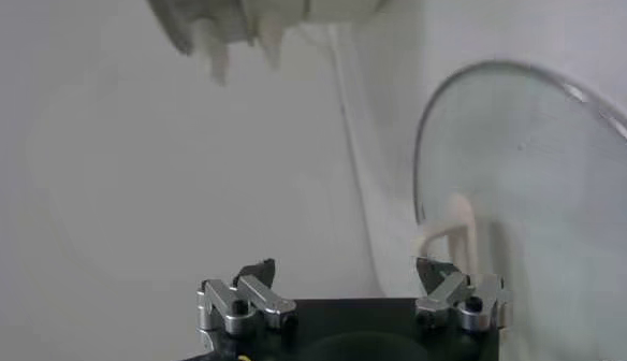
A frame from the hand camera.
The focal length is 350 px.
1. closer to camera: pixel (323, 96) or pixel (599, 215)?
pixel (599, 215)
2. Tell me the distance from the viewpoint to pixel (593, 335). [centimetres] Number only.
18.9
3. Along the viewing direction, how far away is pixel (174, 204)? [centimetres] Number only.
64.7
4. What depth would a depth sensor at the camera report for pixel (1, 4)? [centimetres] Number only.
57.9
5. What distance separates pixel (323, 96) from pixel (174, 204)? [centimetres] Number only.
33.8
